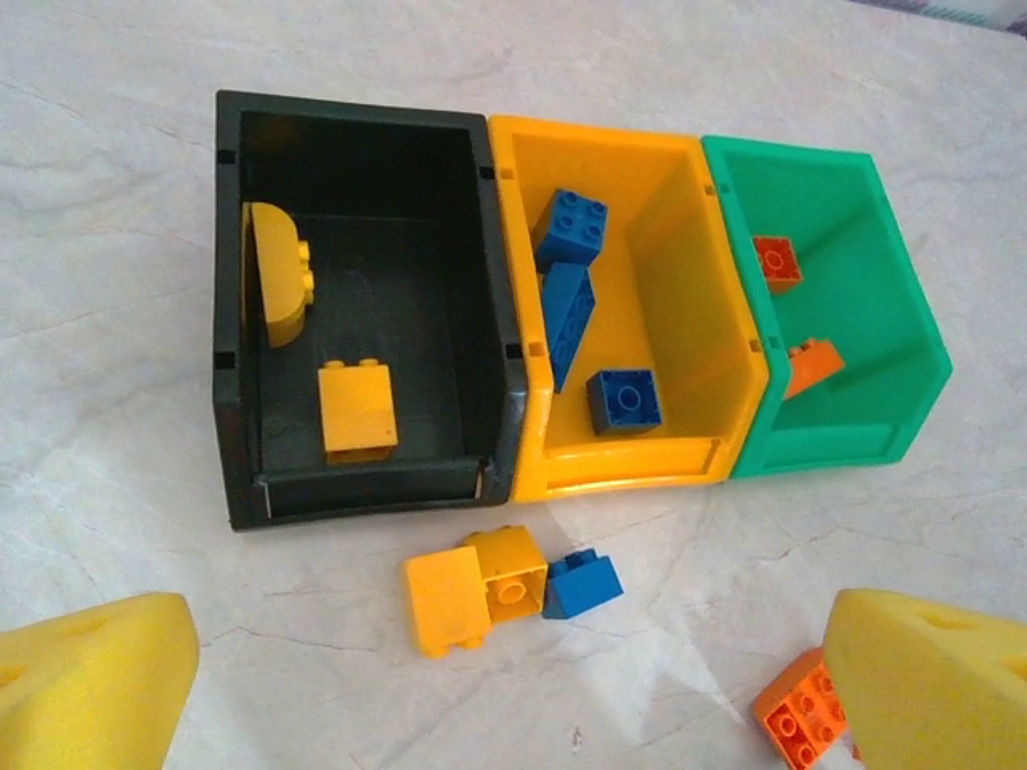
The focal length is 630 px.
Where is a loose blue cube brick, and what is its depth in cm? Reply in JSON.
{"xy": [581, 583], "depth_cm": 28.9}
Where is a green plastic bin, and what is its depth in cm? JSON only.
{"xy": [891, 345], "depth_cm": 35.9}
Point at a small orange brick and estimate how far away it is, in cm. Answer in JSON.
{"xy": [799, 708], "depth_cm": 31.2}
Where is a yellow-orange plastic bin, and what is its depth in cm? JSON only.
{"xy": [684, 303], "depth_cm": 34.4}
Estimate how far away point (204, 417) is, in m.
0.295
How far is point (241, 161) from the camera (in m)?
0.263
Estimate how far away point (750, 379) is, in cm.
29.9
